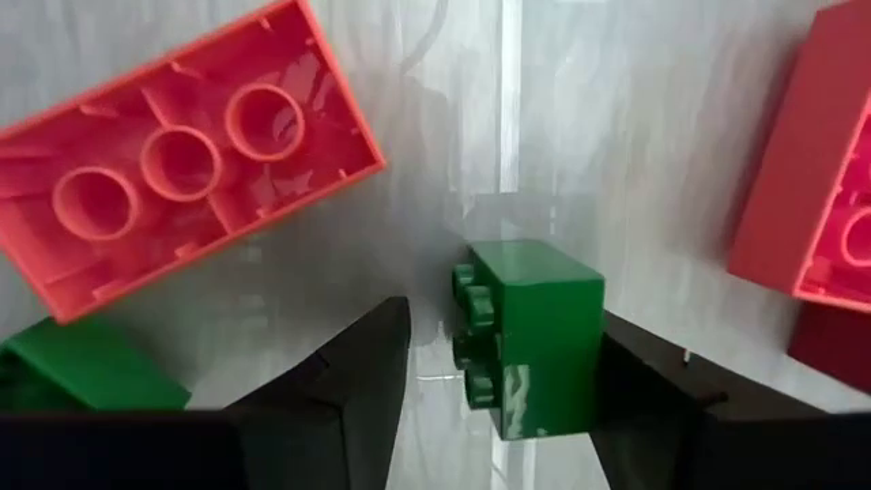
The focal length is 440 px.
<question>Q: lateral offset of the small green block at (528,334) from the end effector's fingertips. I need it in centimeters.</question>
<answer>0.6 to the right</answer>
